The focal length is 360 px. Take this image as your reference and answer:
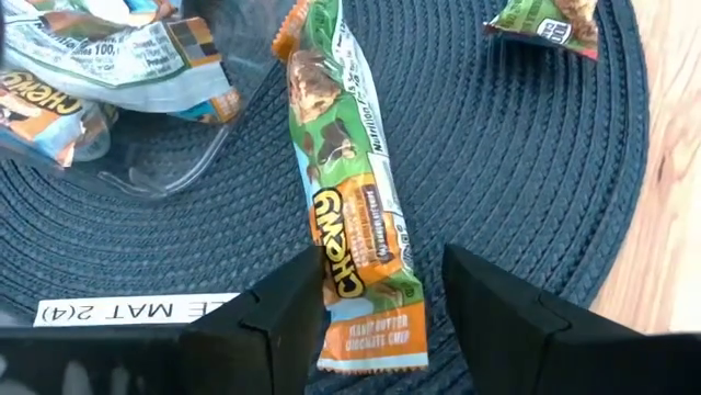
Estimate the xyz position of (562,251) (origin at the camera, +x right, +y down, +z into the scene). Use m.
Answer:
(0.068, 0.016, 0.114)

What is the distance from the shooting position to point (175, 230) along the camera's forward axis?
13.2cm

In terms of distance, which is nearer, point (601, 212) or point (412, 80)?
point (601, 212)

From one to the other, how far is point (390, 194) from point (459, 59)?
0.076 metres

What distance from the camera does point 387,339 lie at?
0.102 m

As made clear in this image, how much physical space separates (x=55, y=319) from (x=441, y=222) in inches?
5.52

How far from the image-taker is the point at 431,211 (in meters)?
0.124

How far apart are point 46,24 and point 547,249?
0.189 meters

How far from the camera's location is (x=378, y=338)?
0.102 meters

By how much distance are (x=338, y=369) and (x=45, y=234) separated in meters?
0.126

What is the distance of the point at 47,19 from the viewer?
0.411 feet

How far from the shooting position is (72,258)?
0.132 m

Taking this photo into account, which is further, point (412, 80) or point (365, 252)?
point (412, 80)

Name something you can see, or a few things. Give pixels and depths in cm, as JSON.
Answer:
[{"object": "round dark woven mat", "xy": [526, 165], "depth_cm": 12.7}]

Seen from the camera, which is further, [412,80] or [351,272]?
[412,80]

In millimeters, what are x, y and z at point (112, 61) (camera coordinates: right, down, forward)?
(-81, -47, 118)

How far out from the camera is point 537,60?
0.143 metres

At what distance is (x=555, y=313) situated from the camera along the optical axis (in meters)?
0.064
